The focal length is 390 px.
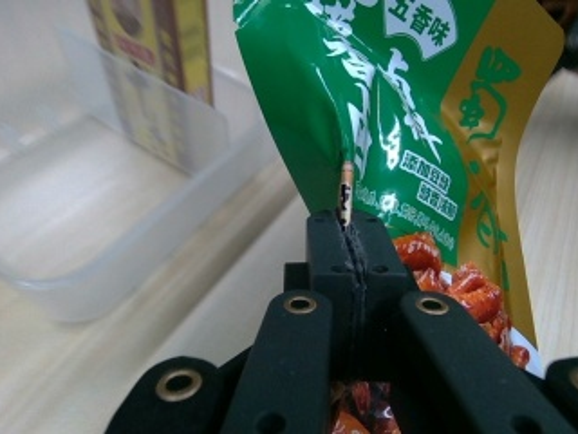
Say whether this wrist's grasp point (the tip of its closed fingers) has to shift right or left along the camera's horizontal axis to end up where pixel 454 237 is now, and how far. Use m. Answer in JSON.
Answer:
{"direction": "right", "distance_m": 0.047}

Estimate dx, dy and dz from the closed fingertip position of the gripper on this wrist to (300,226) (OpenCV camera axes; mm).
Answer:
(-8, -2, 125)

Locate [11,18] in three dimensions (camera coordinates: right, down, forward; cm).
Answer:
(-14.9, -10.6, 21.6)

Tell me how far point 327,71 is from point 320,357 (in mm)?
77

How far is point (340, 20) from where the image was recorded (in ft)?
0.393

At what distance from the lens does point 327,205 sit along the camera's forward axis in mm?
130

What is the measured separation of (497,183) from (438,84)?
4.6 cm

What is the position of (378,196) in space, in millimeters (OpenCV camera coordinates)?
(29, -7, 124)

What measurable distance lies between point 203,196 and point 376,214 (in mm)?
107

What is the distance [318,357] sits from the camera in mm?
57

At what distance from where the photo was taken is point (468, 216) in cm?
14.6

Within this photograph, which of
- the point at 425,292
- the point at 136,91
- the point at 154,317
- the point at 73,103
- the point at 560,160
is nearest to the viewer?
the point at 425,292

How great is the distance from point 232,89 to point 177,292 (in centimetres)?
17.8

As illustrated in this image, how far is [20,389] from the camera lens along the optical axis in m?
0.169

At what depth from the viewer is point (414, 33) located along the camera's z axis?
13.7 centimetres

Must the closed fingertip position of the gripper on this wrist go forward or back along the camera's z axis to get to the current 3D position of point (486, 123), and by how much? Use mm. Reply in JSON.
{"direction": "forward", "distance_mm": 36}

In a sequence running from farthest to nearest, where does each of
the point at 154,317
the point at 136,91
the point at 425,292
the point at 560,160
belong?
the point at 560,160, the point at 136,91, the point at 154,317, the point at 425,292

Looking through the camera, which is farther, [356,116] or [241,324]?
[241,324]

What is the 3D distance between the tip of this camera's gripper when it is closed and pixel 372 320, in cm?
3.8

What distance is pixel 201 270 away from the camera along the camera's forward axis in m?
0.212

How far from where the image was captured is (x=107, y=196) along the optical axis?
0.235 metres

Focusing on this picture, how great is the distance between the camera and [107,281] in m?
0.167

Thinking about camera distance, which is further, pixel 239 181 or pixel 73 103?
pixel 73 103

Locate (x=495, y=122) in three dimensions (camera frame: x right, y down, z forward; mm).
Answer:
(81, -37, 149)

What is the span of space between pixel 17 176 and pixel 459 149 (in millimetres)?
243

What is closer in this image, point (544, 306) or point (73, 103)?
point (544, 306)
